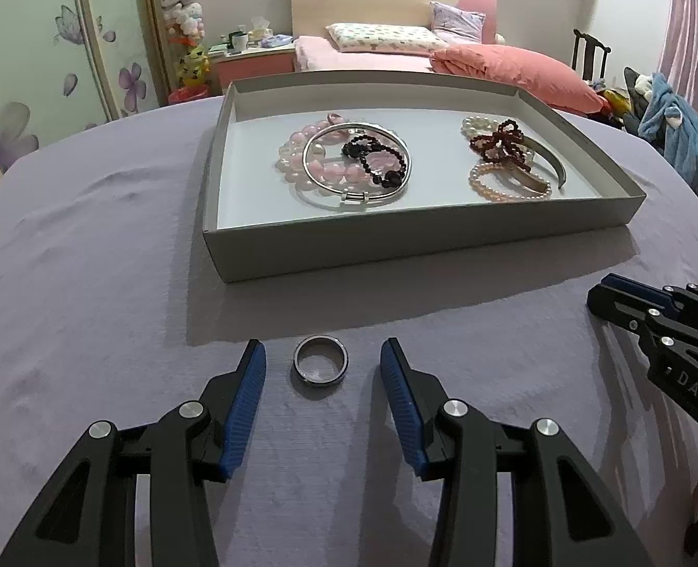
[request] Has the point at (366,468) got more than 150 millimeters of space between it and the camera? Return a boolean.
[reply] False
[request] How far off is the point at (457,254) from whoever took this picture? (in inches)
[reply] It's about 6.5 inches away.
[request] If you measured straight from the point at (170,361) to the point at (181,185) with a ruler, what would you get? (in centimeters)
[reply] It's about 13.0 centimeters.
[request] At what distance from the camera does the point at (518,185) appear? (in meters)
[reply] Roughly 0.212 meters from the viewpoint.
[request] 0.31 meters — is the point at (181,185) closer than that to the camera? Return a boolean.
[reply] True
